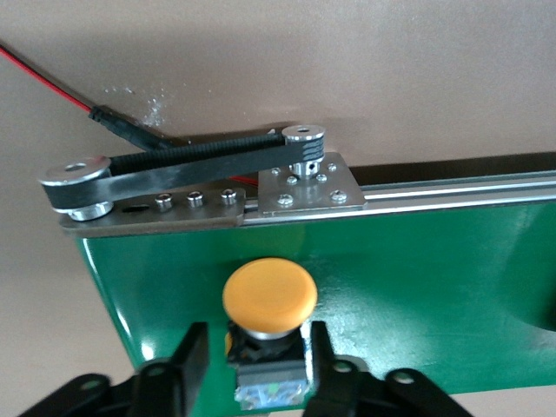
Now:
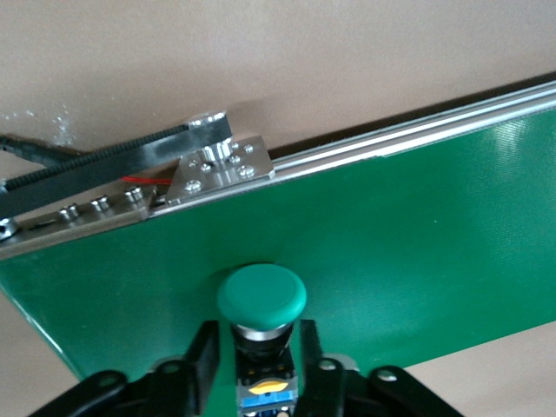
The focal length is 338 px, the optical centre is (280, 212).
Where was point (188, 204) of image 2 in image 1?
[282, 219]
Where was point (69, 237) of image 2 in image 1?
[166, 229]
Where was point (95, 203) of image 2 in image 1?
[190, 199]
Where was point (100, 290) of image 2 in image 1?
[174, 279]
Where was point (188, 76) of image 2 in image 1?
[286, 84]
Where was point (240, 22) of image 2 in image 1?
[351, 42]
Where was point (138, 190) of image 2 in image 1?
[234, 195]
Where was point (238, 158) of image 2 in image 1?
[325, 177]
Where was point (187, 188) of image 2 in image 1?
[280, 202]
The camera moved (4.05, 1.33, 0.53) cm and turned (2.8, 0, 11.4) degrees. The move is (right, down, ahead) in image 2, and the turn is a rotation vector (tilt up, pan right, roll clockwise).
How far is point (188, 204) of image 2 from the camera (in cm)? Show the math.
Match in image 1: (282, 219)
Lens distortion: small
Corrected for the turn = (282, 219) rotated by (-2.8, 0, -11.4) degrees = (285, 235)
Shift in x = 285 - 188 = 97 px
Pixels from centre = 285 - 280 = 5 px
Depth = (focal length × move right - pixels from centre × move ahead) / shift = (338 × 4.05 - 5 × 0.53) / 97 = (1368.9 - 2.65) / 97 = 1366.25 / 97 = 14.1 cm
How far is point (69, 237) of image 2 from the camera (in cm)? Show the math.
Match in image 1: (166, 229)
Lens distortion: small
Corrected for the turn = (166, 229) rotated by (-2.8, 0, -11.4) degrees = (173, 268)
Shift in x = 173 - 69 = 104 px
Pixels from centre = 173 - 280 = -107 px
Depth = (focal length × move right - pixels from centre × move ahead) / shift = (338 × 4.05 - (-107) × 0.53) / 104 = (1368.9 - (-56.71)) / 104 = 1425.61 / 104 = 13.7 cm
